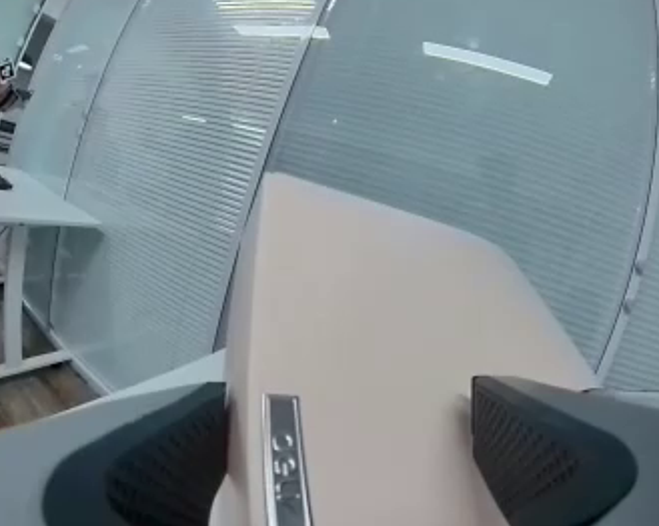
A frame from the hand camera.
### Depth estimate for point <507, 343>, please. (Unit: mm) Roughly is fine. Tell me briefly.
Roughly 118 mm from the viewpoint.

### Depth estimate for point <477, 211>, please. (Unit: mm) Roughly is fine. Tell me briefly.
Roughly 712 mm from the viewpoint.

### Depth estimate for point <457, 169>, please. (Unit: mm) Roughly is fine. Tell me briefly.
Roughly 722 mm from the viewpoint.

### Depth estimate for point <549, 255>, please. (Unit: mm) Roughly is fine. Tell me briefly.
Roughly 659 mm from the viewpoint.

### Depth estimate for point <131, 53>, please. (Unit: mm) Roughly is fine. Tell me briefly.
Roughly 1101 mm from the viewpoint.

